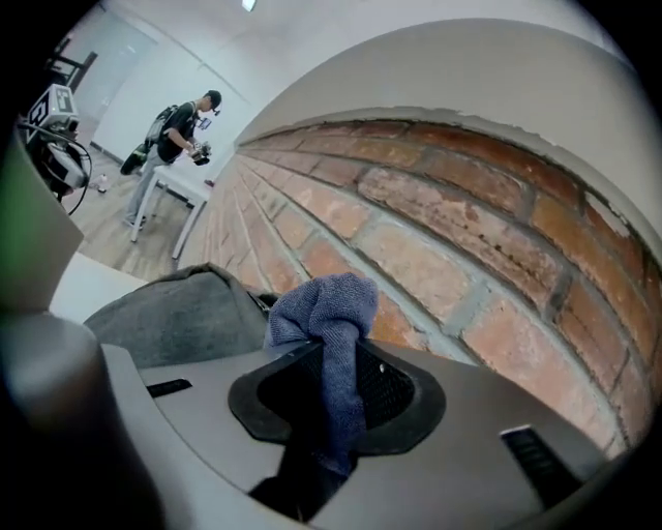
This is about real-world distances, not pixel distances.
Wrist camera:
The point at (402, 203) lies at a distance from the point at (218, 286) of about 211 millimeters.
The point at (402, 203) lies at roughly 151 millimeters from the camera.
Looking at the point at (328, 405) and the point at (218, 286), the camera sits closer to the point at (328, 405).
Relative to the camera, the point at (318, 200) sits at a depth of 227 millimeters.
